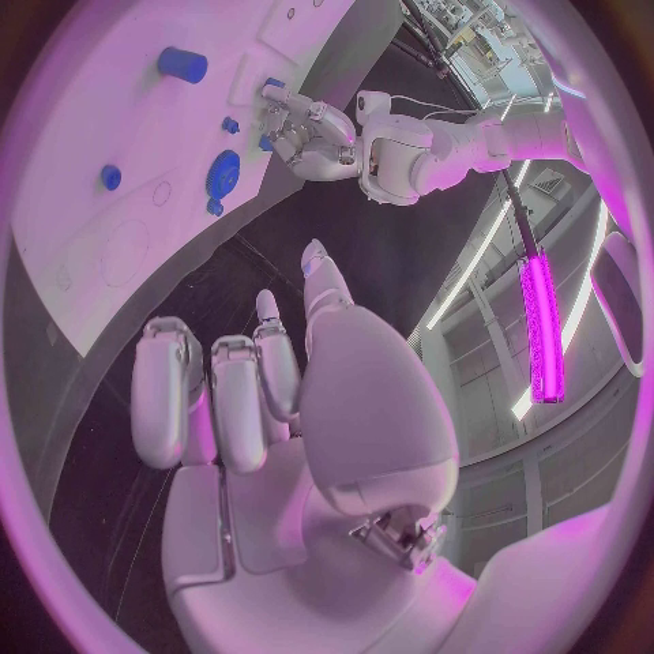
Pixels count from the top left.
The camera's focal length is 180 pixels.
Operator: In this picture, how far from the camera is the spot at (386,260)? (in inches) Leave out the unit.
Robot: 42.7
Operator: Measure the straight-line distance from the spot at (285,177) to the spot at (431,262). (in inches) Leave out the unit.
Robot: 41.4
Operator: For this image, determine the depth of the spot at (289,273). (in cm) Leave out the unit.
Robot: 111.7
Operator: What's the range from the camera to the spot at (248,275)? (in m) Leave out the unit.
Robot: 1.006
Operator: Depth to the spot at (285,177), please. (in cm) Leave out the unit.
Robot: 48.2
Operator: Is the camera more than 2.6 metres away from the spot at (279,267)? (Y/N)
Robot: N
